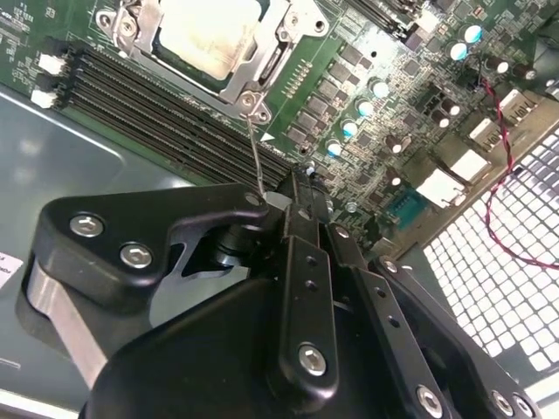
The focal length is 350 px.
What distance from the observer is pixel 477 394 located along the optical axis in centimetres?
7.7

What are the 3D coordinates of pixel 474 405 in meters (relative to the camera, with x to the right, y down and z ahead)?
(0.044, 0.044, 0.076)

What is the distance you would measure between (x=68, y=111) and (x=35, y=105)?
1.8 cm

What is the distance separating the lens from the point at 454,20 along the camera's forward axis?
0.17 meters

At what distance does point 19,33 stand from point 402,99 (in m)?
0.21

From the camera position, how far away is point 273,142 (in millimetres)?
209

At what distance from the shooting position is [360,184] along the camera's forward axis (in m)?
0.22

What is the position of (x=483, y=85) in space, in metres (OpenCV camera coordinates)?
(0.102, -0.061, 0.171)

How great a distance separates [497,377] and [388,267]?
4.2 cm

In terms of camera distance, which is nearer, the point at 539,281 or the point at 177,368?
the point at 177,368

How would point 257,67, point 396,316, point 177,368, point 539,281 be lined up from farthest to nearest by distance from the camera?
point 257,67
point 539,281
point 396,316
point 177,368

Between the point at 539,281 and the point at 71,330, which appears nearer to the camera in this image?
the point at 71,330

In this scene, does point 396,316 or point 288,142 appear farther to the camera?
point 288,142

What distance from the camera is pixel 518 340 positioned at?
13.4cm

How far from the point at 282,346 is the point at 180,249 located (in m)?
0.04

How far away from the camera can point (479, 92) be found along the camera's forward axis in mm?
190

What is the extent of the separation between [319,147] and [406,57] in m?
0.07

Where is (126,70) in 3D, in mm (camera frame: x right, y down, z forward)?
(-82, -75, 187)

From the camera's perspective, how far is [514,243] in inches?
6.09

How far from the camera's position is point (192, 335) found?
64mm

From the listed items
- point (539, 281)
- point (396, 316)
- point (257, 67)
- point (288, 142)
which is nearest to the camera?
point (396, 316)

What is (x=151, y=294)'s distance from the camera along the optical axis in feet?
0.23

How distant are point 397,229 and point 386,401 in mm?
176
